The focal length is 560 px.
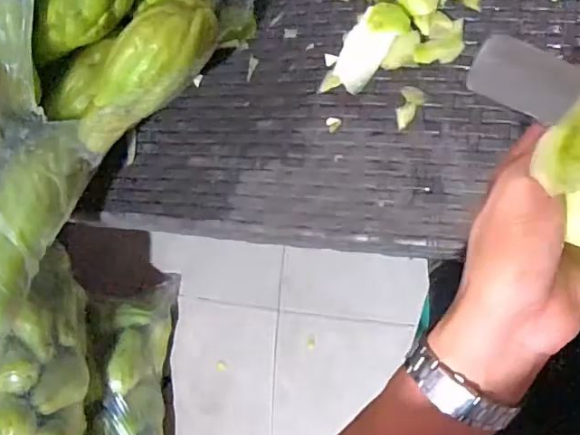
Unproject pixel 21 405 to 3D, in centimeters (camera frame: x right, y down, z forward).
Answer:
(-51.6, 31.9, 89.8)

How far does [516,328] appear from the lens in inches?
9.45

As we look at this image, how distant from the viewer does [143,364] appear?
1.132 m

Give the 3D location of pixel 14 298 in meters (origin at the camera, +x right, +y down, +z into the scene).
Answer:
(-0.216, 0.057, 0.387)

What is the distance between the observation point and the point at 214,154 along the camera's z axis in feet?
1.445

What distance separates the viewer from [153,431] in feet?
3.684

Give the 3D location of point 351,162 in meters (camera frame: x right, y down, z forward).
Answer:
(0.043, -0.038, 0.387)

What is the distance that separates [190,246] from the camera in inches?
49.68

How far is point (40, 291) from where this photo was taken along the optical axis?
0.988 meters

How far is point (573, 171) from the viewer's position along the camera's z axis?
193mm

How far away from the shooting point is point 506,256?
0.762 feet

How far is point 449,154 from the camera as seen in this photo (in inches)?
14.07
